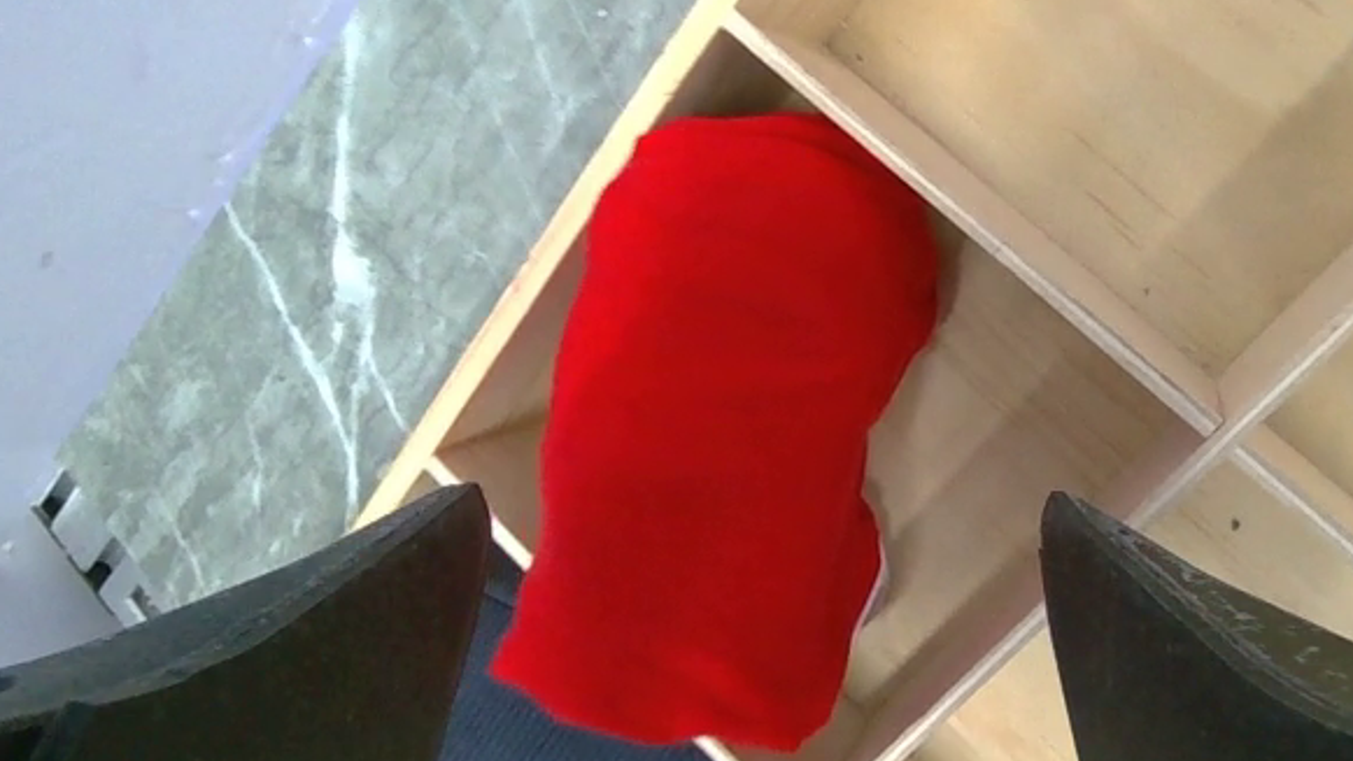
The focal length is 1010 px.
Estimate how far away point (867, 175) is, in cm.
17.6
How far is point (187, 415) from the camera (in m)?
0.299
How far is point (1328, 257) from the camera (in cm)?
18.7
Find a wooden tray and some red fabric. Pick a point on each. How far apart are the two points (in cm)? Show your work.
Wooden tray: at (1316, 98), depth ≈ 18.4 cm
Red fabric: at (753, 310), depth ≈ 17.2 cm
Difference in the image plane ≈ 11.1 cm
Depth difference = 18.4 - 17.2 = 1.2 cm
Total distance = √(difference in the image plane² + depth difference²) = √(11.1² + 1.2²) = 11.2 cm
